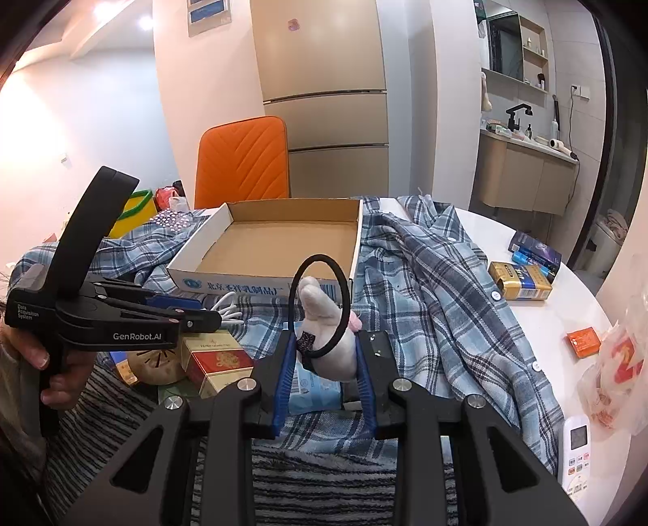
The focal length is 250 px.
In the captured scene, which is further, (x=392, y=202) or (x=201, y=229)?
(x=392, y=202)

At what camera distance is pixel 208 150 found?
66.9cm

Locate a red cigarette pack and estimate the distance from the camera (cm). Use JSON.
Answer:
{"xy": [219, 360], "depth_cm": 17.2}

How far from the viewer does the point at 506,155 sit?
912 millimetres

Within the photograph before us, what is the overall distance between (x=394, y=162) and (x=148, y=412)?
1.69m

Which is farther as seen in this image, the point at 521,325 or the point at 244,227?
the point at 244,227

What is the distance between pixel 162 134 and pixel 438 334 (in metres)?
3.69

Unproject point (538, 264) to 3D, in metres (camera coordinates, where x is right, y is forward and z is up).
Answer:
(0.320, 0.269, 0.013)

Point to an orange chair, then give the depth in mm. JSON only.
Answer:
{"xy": [243, 158], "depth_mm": 647}

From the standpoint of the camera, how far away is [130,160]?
212.4cm

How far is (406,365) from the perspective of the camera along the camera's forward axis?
200 mm

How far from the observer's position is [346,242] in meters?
0.35

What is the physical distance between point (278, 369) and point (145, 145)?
354.6 cm

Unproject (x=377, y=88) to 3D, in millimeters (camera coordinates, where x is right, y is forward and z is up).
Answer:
(219, 791, 752)

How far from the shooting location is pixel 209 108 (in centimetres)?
125.9

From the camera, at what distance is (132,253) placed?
0.33 meters

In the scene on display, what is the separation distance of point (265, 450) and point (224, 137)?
782 mm

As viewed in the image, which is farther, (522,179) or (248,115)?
(248,115)

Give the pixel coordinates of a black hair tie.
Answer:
[324,328]

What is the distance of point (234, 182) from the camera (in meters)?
0.69
